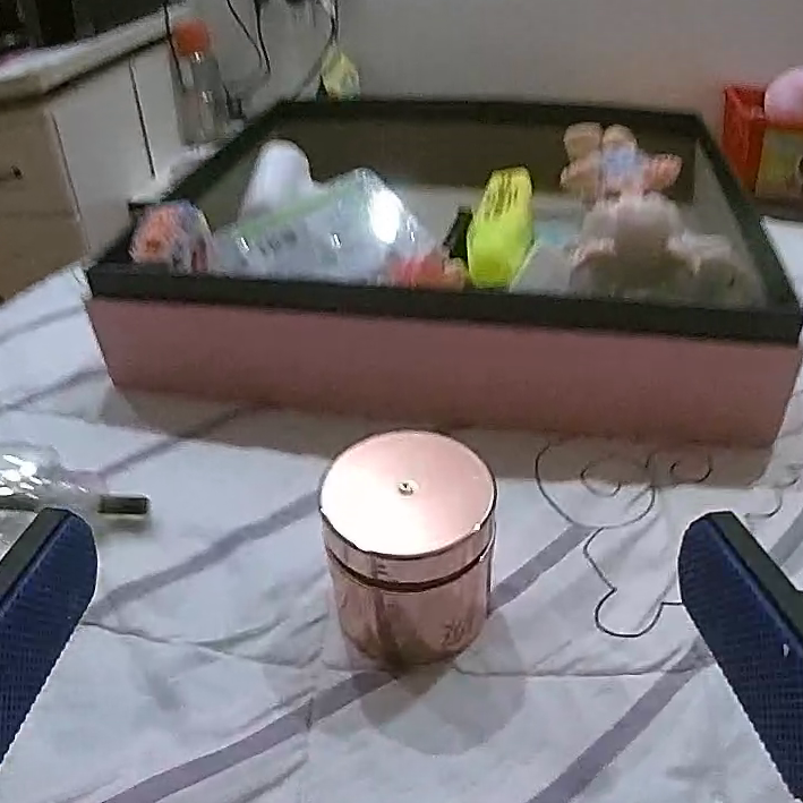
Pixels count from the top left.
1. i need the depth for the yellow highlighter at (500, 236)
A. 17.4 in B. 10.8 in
B
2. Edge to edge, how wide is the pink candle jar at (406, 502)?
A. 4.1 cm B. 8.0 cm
A
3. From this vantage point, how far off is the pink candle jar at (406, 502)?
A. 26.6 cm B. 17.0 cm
B
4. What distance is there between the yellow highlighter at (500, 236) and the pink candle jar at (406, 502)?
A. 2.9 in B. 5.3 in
B
